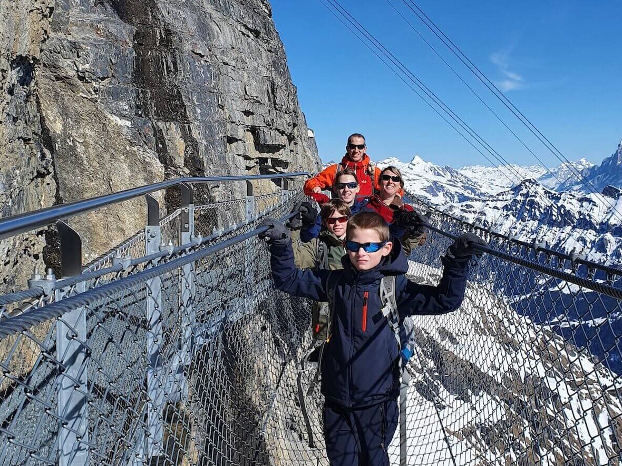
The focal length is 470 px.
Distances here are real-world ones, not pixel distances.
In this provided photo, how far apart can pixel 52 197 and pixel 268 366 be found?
9266 millimetres

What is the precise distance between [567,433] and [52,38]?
13450 millimetres

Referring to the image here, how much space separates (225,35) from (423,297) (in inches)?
636

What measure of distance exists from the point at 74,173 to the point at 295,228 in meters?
10.1

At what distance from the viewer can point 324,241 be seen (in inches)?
149

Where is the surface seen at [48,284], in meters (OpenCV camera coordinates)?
(-0.92, 0.18, 1.69)

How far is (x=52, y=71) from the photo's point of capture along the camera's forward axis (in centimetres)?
1187

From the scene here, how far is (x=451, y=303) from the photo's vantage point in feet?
8.07

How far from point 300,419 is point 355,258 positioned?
12.4 feet

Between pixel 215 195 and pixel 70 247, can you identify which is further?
pixel 215 195

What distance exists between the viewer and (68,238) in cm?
188

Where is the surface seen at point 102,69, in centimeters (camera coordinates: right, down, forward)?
(-538, -423, 1243)

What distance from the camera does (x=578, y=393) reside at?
230 centimetres

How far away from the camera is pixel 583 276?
2.30m

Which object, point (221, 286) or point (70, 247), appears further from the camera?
point (221, 286)

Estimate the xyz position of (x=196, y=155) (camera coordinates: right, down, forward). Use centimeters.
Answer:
(-325, -220, 1356)

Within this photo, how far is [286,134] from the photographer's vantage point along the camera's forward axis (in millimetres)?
19840

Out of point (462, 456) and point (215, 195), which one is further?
point (215, 195)

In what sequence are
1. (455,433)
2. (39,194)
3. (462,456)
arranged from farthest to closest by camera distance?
(39,194)
(462,456)
(455,433)

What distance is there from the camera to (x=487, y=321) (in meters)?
6.23

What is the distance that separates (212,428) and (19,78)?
377 inches

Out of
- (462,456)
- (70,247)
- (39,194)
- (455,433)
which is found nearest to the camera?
(70,247)

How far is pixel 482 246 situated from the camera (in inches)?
90.5
